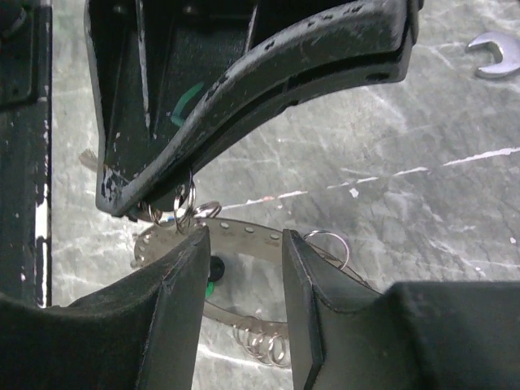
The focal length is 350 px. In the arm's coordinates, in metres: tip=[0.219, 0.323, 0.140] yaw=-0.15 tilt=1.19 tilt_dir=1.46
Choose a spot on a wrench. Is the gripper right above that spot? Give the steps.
Wrench: at (517, 53)
Where the gripper would land: (267, 270)
Gap right in the picture ≈ 0.218 m
Gap up in the picture ≈ 0.180 m
Picture right, in the arm's axes = (cos(yaw), sin(yaw)) = (cos(-0.15), sin(-0.15)) = (0.989, -0.149)
Picture up, in the arm's axes = (-sin(yaw), cos(yaw)) = (0.149, 0.989)
Move = gap right × picture right + gap up × picture up = 0.218 × (0.989, -0.149) + 0.180 × (0.149, 0.989) = (0.242, 0.146) m
Target = tip + move = (0.219, 0.323) + (0.242, 0.146) = (0.461, 0.469) m
Distance to move = √(0.242² + 0.146²) = 0.283 m
Lined up (within 0.02 m)? 0.283 ≥ 0.02, so no
